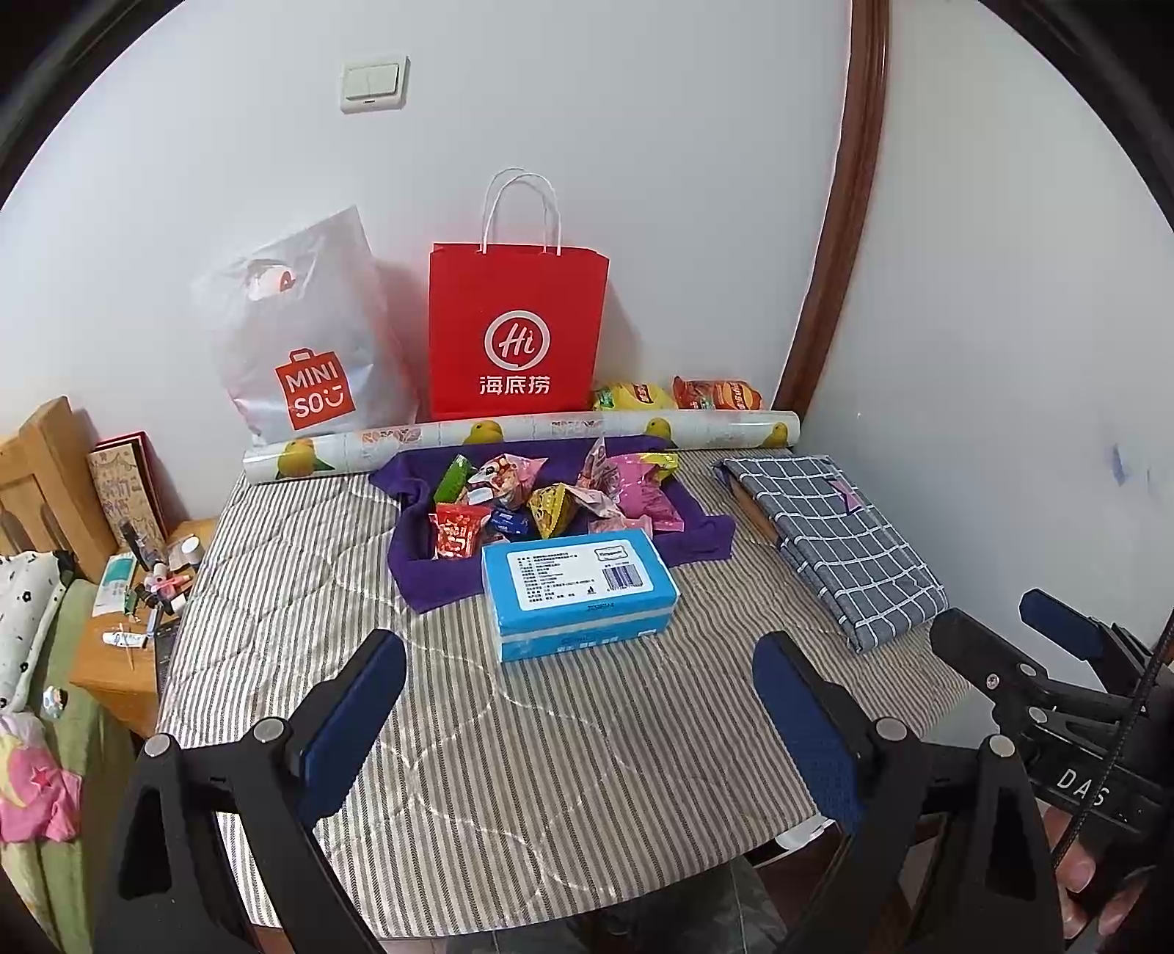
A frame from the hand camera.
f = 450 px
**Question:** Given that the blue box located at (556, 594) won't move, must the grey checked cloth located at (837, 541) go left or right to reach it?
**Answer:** left

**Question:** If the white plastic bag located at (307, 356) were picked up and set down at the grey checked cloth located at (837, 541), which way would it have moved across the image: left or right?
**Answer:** right

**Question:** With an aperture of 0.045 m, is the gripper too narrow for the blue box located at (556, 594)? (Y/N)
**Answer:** Y

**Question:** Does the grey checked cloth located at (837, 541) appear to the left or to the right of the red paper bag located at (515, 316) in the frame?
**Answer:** right

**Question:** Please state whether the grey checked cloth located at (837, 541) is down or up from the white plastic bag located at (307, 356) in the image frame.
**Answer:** down

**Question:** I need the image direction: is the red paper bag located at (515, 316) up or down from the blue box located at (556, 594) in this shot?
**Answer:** up

